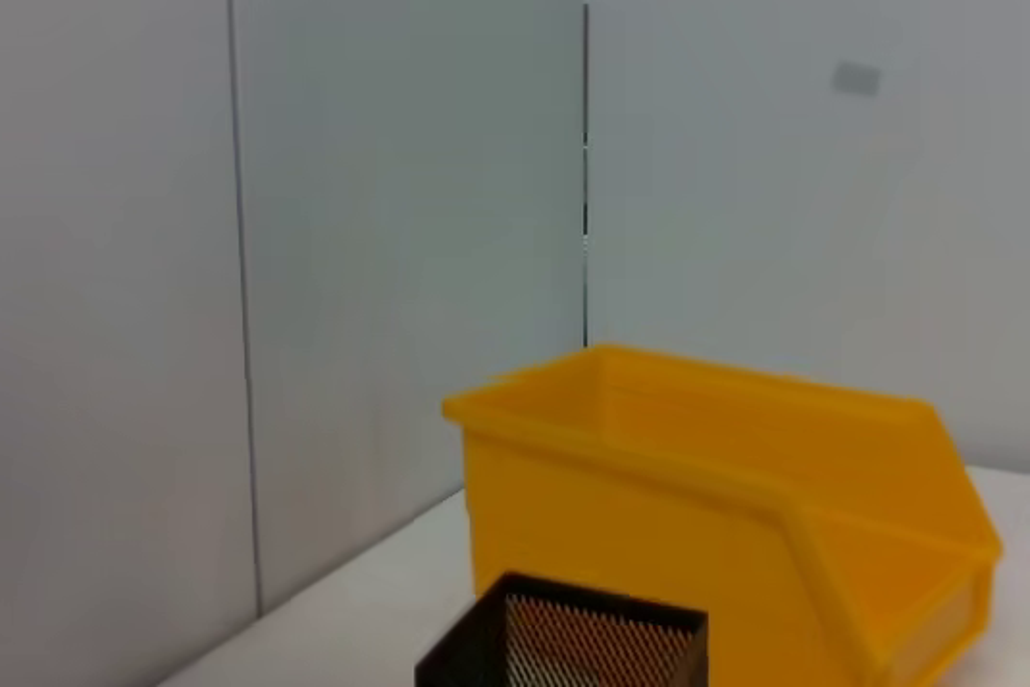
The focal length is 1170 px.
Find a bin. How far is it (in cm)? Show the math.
Location: (722, 495)
Endpoints: (466, 480), (989, 575)
Apparent size = sqrt((989 - 466)**2 + (575 - 480)**2) = 532 px
Physical size ~ 23.5 cm
Depth = focal length * physical size / apparent size = 1170 * 23.5 / 532 = 51.7 cm
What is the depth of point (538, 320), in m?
0.874
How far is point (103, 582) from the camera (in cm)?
52.4
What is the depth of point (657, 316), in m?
0.919
